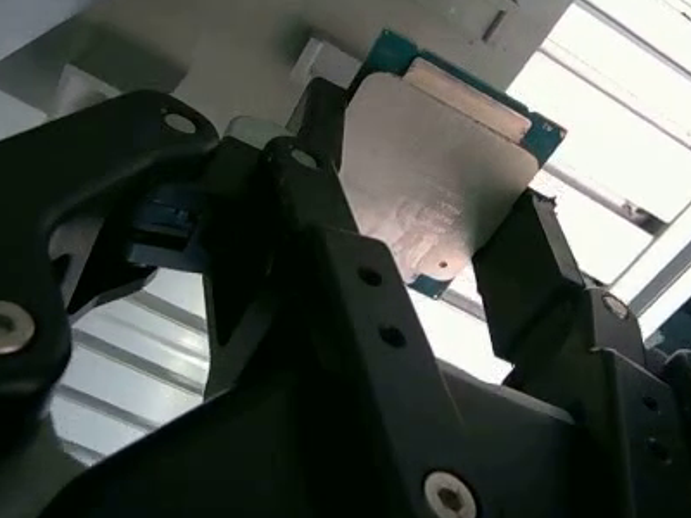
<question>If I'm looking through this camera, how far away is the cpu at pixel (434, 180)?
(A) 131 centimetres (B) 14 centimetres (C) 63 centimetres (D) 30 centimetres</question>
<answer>B</answer>
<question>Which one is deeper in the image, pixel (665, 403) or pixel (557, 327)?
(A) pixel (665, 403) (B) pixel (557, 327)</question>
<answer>B</answer>
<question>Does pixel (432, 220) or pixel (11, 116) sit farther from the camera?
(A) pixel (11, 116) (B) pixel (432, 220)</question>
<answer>A</answer>
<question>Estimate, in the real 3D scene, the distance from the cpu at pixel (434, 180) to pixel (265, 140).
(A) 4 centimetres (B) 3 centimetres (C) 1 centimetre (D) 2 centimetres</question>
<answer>A</answer>
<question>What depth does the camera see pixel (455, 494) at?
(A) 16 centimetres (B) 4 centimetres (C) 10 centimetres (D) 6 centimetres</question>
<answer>D</answer>
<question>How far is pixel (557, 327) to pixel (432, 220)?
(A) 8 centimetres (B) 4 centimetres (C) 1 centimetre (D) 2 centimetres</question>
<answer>B</answer>
